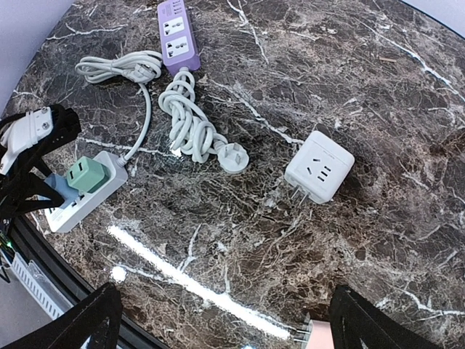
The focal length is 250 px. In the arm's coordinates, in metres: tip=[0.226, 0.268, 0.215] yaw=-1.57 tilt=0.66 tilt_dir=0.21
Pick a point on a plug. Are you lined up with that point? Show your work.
Plug: pixel (320, 166)
Spot straight below the gripper: (254, 251)
Error right in the picture ~ 0.072 m
Error up in the picture ~ 0.089 m
Picture right, in the arm's axes = (cos(yaw), sin(yaw)) = (cos(-1.57), sin(-1.57)) = (0.001, -1.000)
Picture up, in the arm's axes = (-sin(yaw), cos(yaw)) = (1.000, 0.001)
Move = error right * picture right + error up * picture up = 0.072 * (0.001, -1.000) + 0.089 * (1.000, 0.001) = (0.089, -0.072) m
Target = tip + move = (0.226, 0.268) + (0.089, -0.072) = (0.315, 0.196) m
Length of the move = sqrt(0.089**2 + (-0.072)**2) = 0.114 m
Lined up (within 0.02 m)? 0.114 >= 0.02, so no
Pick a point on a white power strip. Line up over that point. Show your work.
White power strip: pixel (62, 219)
Spot straight below the gripper: (254, 251)
Error right in the picture ~ -0.283 m
Error up in the picture ~ 0.029 m
Picture right, in the arm's axes = (cos(yaw), sin(yaw)) = (cos(-1.57), sin(-1.57)) = (0.001, -1.000)
Picture up, in the arm's axes = (-sin(yaw), cos(yaw)) = (1.000, 0.001)
Move = error right * picture right + error up * picture up = -0.283 * (0.001, -1.000) + 0.029 * (1.000, 0.001) = (0.029, 0.283) m
Target = tip + move = (0.226, 0.268) + (0.029, 0.283) = (0.255, 0.551) m
Length of the move = sqrt(0.029**2 + 0.283**2) = 0.284 m
Already lined up (within 0.02 m)? 0.284 >= 0.02, so no
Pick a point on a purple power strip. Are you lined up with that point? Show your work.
Purple power strip: pixel (179, 51)
Spot straight below the gripper: (254, 251)
Error right in the picture ~ -0.098 m
Error up in the picture ~ 0.276 m
Picture right, in the arm's axes = (cos(yaw), sin(yaw)) = (cos(-1.57), sin(-1.57)) = (0.001, -1.000)
Picture up, in the arm's axes = (-sin(yaw), cos(yaw)) = (1.000, 0.001)
Move = error right * picture right + error up * picture up = -0.098 * (0.001, -1.000) + 0.276 * (1.000, 0.001) = (0.276, 0.098) m
Target = tip + move = (0.226, 0.268) + (0.276, 0.098) = (0.502, 0.366) m
Length of the move = sqrt(0.276**2 + 0.098**2) = 0.293 m
Lined up (within 0.02 m)? 0.293 >= 0.02, so no
